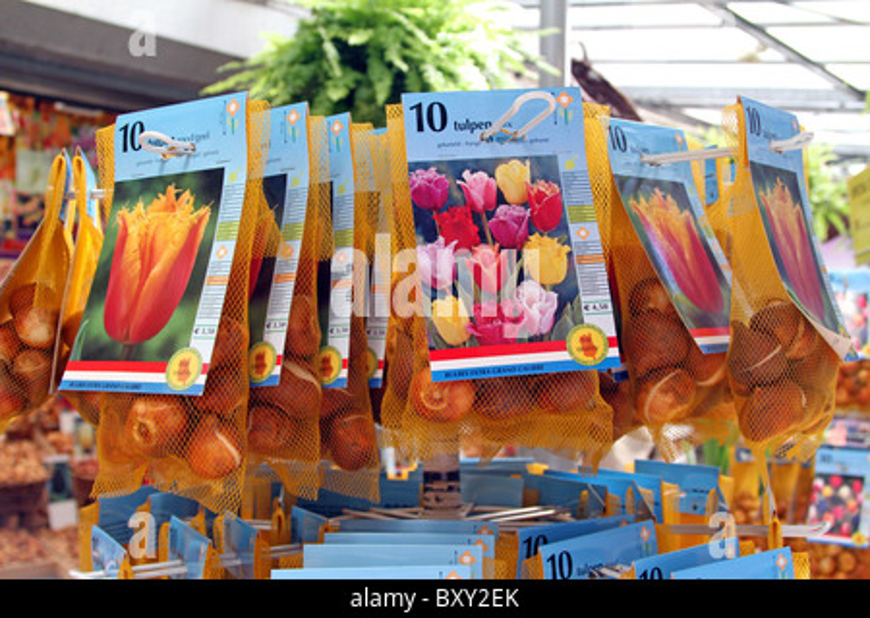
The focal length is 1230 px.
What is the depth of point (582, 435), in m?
0.829
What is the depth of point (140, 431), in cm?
78.5
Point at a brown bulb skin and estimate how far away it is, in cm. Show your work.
Location: (213, 449)
Edges: (213, 416), (213, 479)
Span in pixels = 479 - 416 = 63 px
Actual span ≈ 4.1 cm
Depth = focal length × actual span / span in pixels = 1230 × 4.1 / 63 = 80.0 cm
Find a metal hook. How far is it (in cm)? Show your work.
Location: (517, 109)
Edges: (480, 138), (553, 97)
Span in pixels = √((553 - 480)² + (138 - 97)²) = 84 px
Actual span ≈ 5.6 cm
Depth = focal length × actual span / span in pixels = 1230 × 5.6 / 84 = 82.0 cm
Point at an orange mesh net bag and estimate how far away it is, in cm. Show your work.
Location: (213, 414)
Edges: (171, 491), (236, 105)
Span in pixels = √((236 - 171)² + (491 - 105)²) = 391 px
Actual span ≈ 25.4 cm
Depth = focal length × actual span / span in pixels = 1230 × 25.4 / 391 = 79.9 cm
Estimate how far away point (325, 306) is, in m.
0.864
